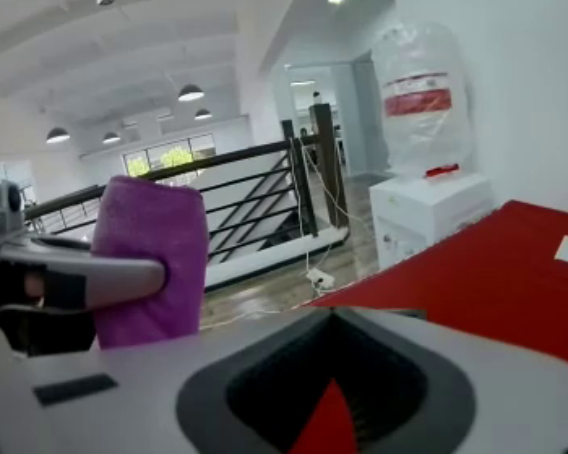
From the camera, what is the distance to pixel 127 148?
5097mm

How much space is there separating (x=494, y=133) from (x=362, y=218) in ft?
7.50

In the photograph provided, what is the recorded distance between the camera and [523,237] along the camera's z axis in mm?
407

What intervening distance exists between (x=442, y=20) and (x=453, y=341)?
3.254 ft

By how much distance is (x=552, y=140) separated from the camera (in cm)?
37.6

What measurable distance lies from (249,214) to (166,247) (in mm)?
2493

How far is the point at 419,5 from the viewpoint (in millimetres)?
587

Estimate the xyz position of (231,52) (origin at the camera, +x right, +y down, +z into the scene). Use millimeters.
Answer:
(-1291, -3723, 4549)

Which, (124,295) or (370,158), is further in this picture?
(370,158)

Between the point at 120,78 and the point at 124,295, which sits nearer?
the point at 124,295

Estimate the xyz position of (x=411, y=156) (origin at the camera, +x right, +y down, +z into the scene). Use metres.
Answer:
(0.357, -0.194, 0.607)

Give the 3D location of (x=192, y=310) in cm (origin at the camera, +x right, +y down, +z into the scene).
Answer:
(-6.5, 6.0, 17.3)

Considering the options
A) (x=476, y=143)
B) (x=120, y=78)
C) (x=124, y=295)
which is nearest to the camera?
(x=124, y=295)

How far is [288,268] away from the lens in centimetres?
221.0

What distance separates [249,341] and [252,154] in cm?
212.0

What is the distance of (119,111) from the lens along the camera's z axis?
4737 millimetres

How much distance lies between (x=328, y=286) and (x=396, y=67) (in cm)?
153.8

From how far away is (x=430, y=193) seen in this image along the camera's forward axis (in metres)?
0.59

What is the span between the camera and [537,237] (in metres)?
0.38

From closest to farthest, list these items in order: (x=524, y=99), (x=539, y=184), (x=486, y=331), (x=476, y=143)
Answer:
(x=486, y=331), (x=524, y=99), (x=539, y=184), (x=476, y=143)

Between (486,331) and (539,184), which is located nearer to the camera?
(486,331)

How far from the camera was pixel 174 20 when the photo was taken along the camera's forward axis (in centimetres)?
329.9
